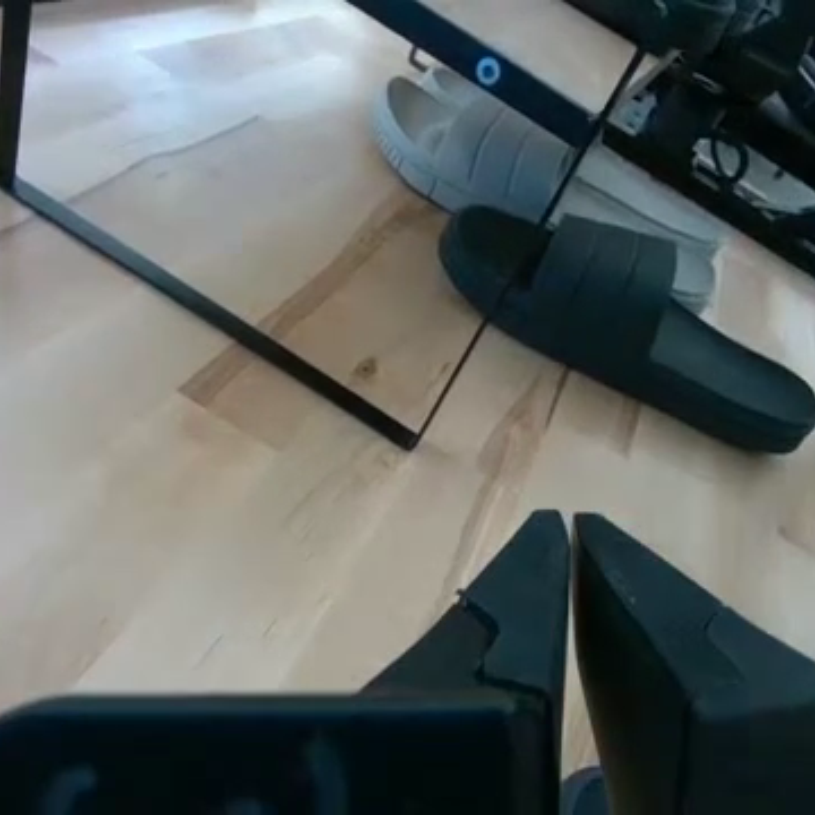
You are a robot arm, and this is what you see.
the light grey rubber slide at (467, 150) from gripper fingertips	41.2 centimetres.
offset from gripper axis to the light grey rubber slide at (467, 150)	Left: 3.4 centimetres, then up: 5.5 centimetres.
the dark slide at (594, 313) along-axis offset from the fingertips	29.9 centimetres.
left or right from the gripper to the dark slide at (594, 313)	Right.
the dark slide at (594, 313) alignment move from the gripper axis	Right: 3.9 centimetres, then down: 2.9 centimetres.
